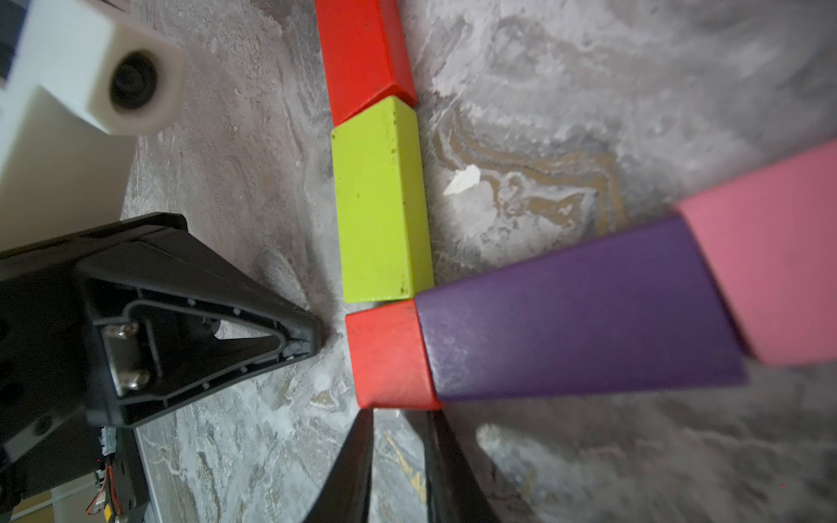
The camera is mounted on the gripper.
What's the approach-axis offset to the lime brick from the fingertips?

3.2 cm

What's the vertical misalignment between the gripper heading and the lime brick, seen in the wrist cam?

up 6.6 cm

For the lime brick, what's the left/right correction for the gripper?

left 0.8 cm

